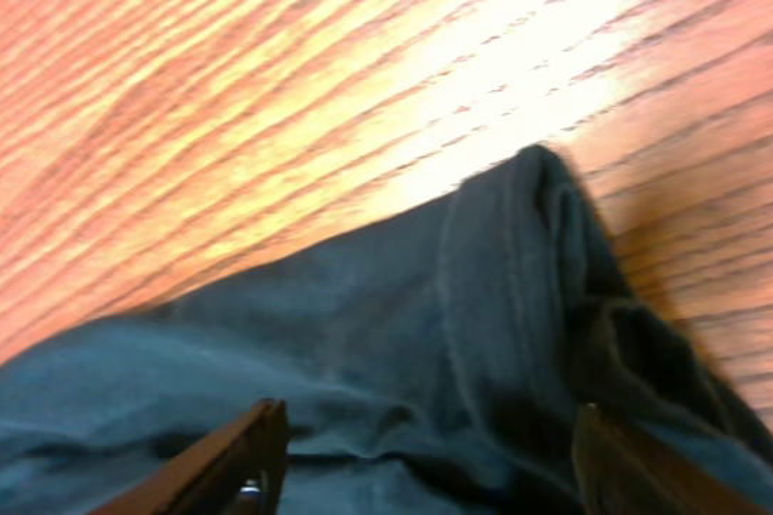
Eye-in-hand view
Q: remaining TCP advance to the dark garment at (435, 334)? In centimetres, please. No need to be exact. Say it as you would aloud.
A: Four centimetres
